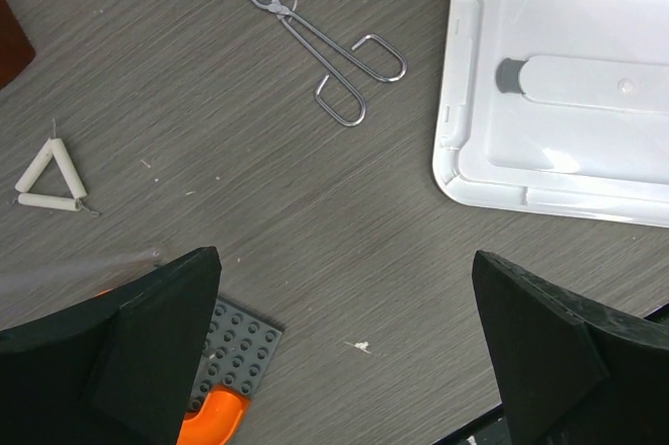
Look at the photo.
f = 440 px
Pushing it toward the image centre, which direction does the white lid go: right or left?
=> left
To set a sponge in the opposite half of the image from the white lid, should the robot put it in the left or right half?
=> left
